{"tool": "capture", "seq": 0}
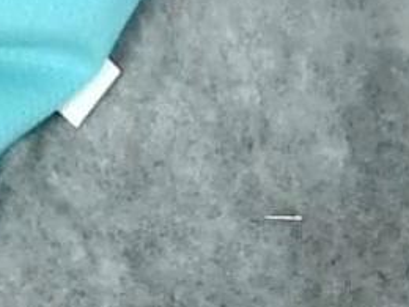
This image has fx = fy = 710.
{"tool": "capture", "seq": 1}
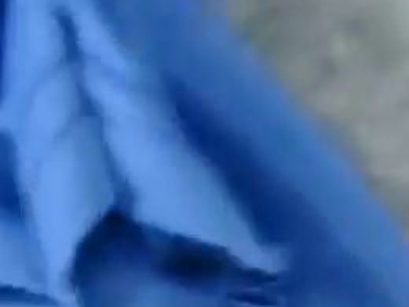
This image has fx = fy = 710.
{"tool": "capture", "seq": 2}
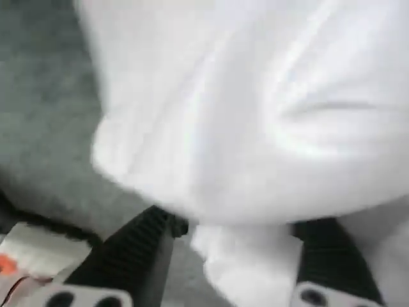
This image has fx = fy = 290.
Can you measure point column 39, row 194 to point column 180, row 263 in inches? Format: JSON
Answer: {"answer_in": 4.0}
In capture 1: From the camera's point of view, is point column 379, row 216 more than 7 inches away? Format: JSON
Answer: {"answer": false}
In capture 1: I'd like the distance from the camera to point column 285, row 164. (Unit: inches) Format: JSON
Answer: {"answer_in": 4.7}
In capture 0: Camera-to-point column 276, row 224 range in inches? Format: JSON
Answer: {"answer_in": 5.6}
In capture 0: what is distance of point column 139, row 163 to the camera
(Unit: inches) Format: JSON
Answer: {"answer_in": 5.4}
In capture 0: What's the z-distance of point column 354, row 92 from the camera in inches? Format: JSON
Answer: {"answer_in": 5.9}
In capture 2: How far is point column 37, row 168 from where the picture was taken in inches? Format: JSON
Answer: {"answer_in": 6.5}
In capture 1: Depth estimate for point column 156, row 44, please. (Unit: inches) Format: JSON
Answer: {"answer_in": 4.5}
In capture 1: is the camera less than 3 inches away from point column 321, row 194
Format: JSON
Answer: {"answer": false}
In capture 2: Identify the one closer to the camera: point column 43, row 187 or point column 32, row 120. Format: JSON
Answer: {"answer": "point column 32, row 120"}
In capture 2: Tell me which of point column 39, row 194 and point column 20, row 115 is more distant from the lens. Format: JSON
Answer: {"answer": "point column 39, row 194"}
